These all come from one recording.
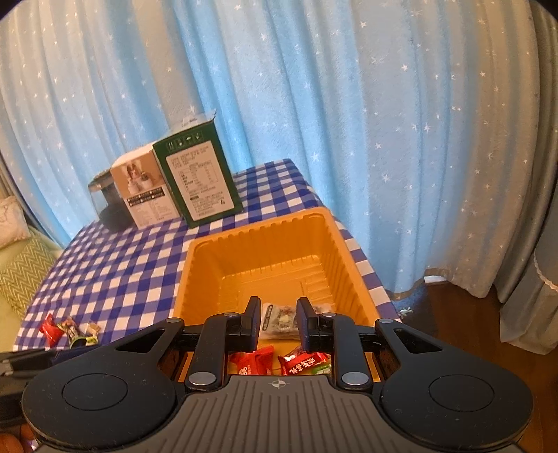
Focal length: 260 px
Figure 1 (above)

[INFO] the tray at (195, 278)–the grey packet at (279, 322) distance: 13.2 cm
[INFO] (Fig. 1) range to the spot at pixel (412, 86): 56.6 cm
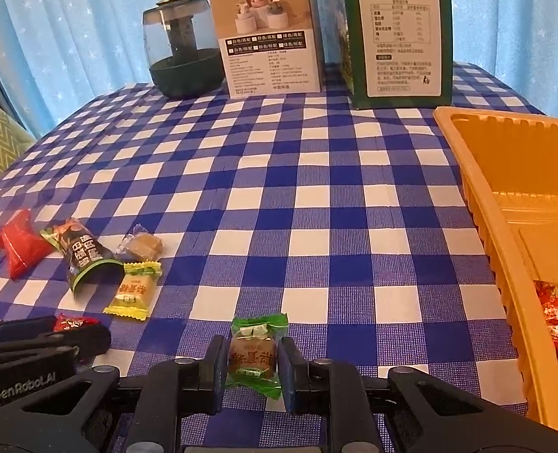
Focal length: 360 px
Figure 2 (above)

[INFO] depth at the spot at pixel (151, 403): 6.8 cm
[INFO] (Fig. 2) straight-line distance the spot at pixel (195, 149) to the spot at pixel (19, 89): 121.6 cm
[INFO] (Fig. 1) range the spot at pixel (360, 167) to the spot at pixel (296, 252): 51.9 cm
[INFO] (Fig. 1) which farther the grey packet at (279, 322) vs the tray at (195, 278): The tray
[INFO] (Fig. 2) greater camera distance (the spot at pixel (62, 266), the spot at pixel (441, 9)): The spot at pixel (441, 9)
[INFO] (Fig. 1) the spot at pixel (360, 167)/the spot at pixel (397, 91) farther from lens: The spot at pixel (360, 167)
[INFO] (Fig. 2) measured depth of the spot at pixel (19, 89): 107.9 cm
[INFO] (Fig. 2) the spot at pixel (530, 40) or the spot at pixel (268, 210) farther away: The spot at pixel (530, 40)
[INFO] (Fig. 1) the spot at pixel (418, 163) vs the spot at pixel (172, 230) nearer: The spot at pixel (172, 230)
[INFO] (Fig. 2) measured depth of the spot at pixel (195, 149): 39.2 cm
